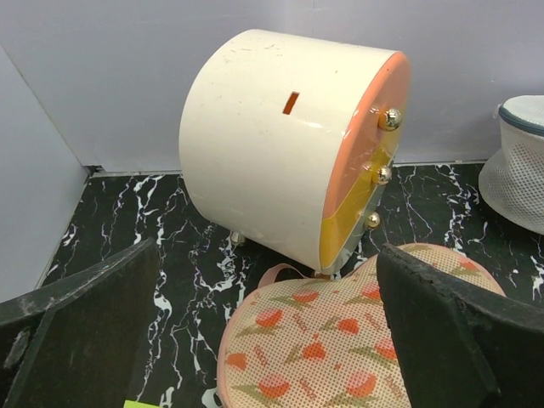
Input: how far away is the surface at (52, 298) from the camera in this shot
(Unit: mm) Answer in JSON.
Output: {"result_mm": 87}
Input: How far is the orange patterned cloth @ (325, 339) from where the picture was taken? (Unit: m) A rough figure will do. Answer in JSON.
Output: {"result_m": 0.37}
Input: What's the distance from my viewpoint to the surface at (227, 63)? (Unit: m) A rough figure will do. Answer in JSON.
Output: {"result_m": 0.35}
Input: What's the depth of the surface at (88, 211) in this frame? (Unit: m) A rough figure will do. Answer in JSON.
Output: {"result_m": 0.57}
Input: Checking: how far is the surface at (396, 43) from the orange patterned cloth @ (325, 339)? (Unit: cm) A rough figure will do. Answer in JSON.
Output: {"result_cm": 38}
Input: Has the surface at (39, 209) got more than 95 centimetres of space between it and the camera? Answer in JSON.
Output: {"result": false}
